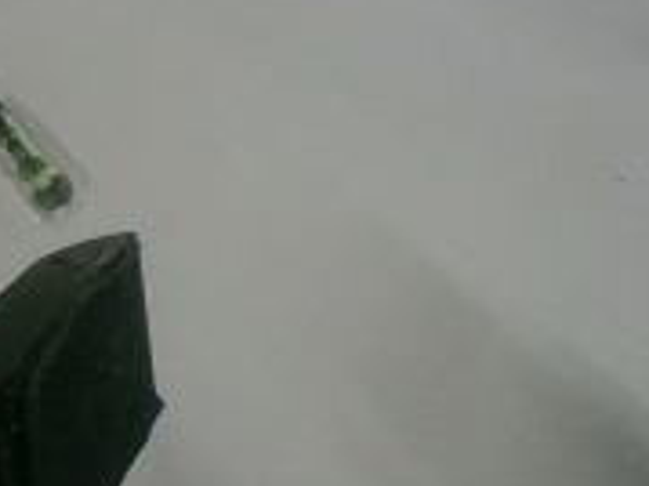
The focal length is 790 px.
Along the viewing direction, how far away is the point at (237, 466)? Report lengths in cm. Roughly is fine. Answer: 14 cm.
How far is the point at (614, 241) located from the point at (280, 70)? Report lengths in cm. Roughly is fine. Answer: 9 cm.
how far between the point at (462, 85) and the point at (400, 248)
Report lengths in cm. Roughly is fine. Answer: 4 cm.
